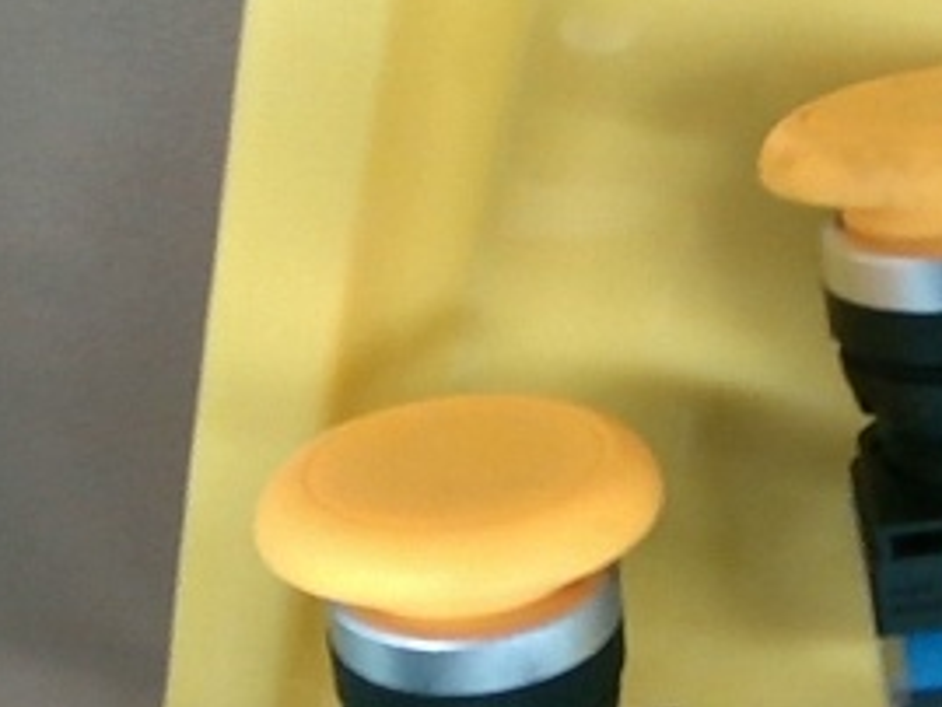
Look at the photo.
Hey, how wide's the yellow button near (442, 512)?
About 3.8 cm, judging by the image.

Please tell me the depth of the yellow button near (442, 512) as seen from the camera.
Around 12.5 cm.

